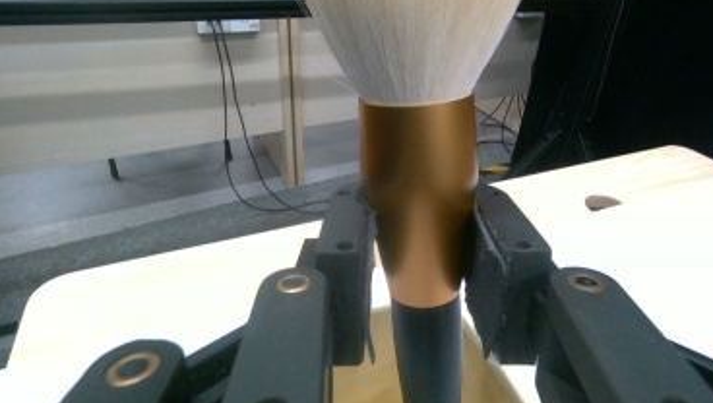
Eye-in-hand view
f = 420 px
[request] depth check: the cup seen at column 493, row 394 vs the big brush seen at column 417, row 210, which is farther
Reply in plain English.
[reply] It would be the cup.
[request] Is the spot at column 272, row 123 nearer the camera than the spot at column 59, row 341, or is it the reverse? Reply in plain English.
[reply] The spot at column 59, row 341, by the look of it.
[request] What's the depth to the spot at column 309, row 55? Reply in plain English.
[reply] About 138.3 cm.
